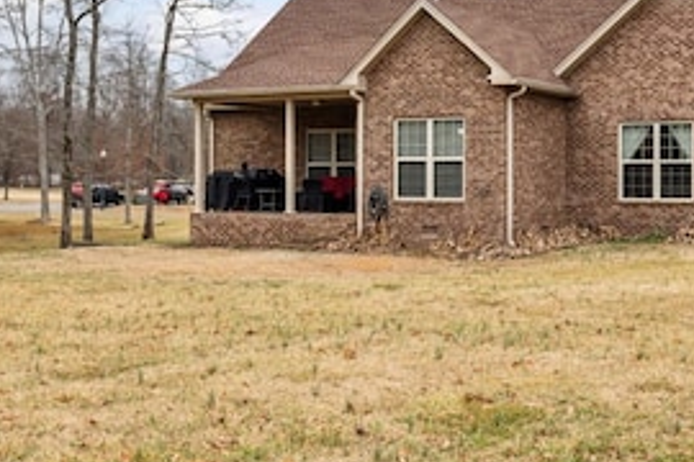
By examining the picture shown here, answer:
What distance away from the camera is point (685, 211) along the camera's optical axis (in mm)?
20141

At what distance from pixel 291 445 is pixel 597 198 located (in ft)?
52.1

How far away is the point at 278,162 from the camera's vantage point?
25821 millimetres

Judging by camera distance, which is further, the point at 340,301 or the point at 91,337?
the point at 340,301

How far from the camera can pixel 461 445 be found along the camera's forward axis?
6.04 m

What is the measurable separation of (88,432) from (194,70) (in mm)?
24784

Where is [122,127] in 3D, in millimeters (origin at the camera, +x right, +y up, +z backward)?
(-9582, 4541, -46946)

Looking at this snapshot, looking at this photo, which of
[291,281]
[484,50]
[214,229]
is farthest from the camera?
[214,229]

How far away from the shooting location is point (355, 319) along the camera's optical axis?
437 inches

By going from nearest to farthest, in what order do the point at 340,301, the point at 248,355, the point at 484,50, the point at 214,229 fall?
1. the point at 248,355
2. the point at 340,301
3. the point at 484,50
4. the point at 214,229

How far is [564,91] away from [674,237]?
12.3 ft

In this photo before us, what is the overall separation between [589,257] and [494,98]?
3.88 m

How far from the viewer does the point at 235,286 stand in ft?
49.1

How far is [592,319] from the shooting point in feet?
34.5

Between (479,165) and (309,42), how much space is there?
24.5ft

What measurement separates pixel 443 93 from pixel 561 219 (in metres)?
3.66

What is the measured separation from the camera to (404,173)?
20823 mm

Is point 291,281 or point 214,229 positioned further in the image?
point 214,229

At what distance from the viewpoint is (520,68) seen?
1998 centimetres

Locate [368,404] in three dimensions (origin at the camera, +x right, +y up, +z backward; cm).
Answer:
(16, -120, -718)

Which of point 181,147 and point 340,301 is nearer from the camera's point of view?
point 340,301

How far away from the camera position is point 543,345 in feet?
30.1

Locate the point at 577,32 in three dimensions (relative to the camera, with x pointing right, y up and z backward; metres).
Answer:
(5.13, 4.46, -22.51)
